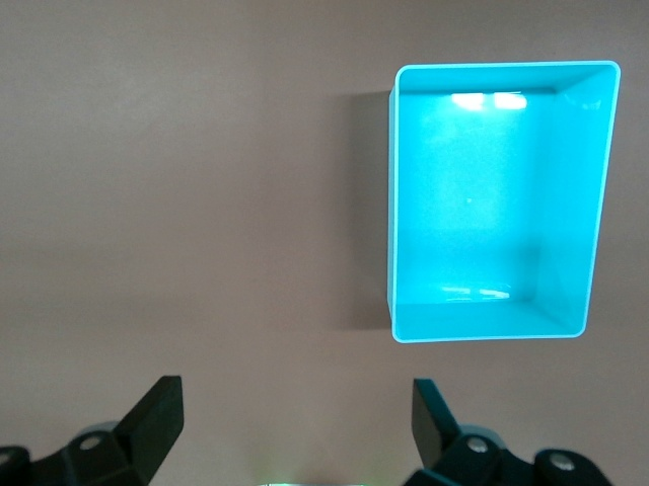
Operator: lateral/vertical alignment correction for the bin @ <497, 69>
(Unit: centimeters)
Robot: right 19.9, up 21.9
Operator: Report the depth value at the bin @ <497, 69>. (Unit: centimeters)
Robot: 42.4
